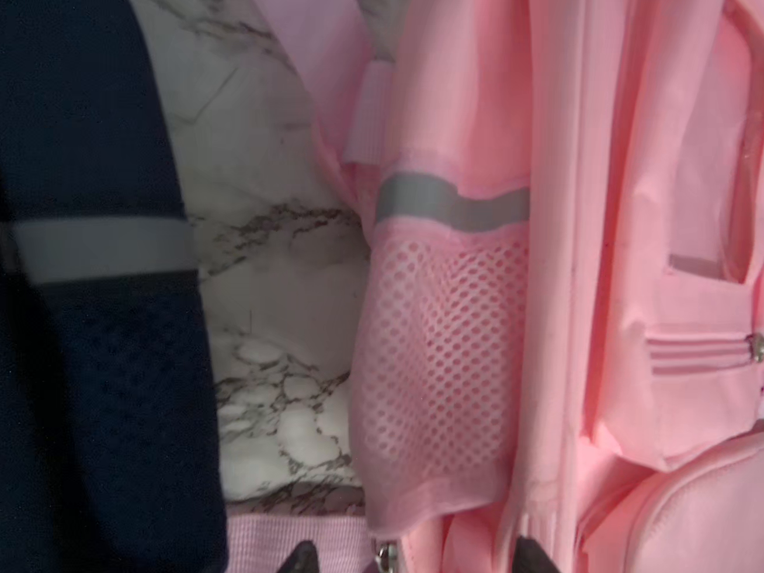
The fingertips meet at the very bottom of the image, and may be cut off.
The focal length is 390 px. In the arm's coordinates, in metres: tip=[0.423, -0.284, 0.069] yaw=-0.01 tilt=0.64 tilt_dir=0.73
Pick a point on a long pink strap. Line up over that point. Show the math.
Long pink strap: at (264, 537)
Going straight down, the gripper lands at: (332, 470)
Gap right in the image: about -0.024 m
Gap up in the image: about -0.017 m
Image right, in the arm's axes = (cos(yaw), sin(yaw)) = (cos(-0.01), sin(-0.01)) = (1.000, -0.010)
Image up, in the arm's axes = (-sin(yaw), cos(yaw)) = (0.010, 1.000)
Move = gap right * image right + gap up * image up = -0.024 * (1.000, -0.010) + (-0.017) * (0.010, 1.000) = (-0.024, -0.017) m
New position = tip + move = (0.423, -0.284) + (-0.024, -0.017) = (0.399, -0.301) m
Distance to move = sqrt((-0.024)^2 + (-0.017)^2) = 0.029 m
Lined up to begin with (within 0.02 m)? 0.029 >= 0.02, so no
